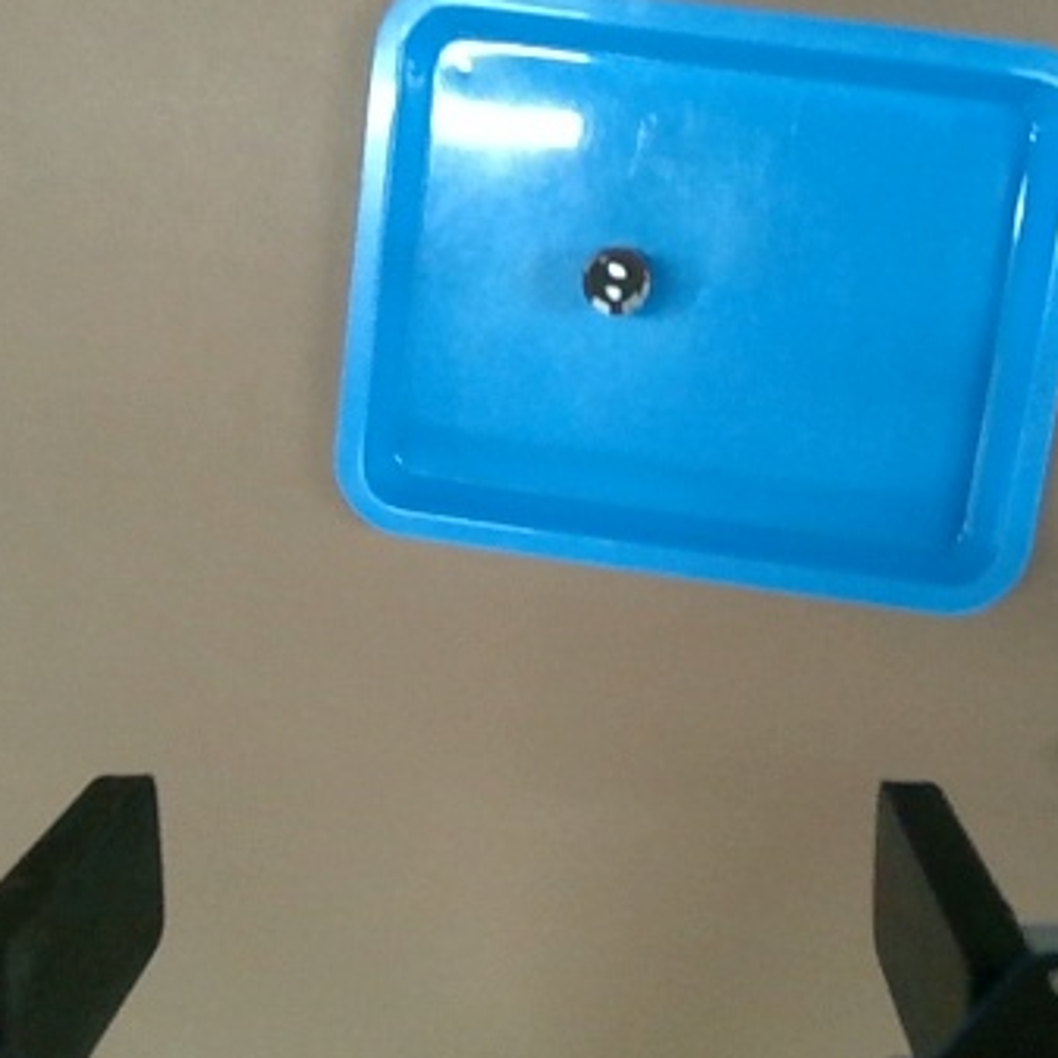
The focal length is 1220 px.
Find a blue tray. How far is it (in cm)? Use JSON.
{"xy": [852, 202], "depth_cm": 57.9}
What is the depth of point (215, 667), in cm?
63.5
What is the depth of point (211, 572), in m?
0.628
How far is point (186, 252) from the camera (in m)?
0.603
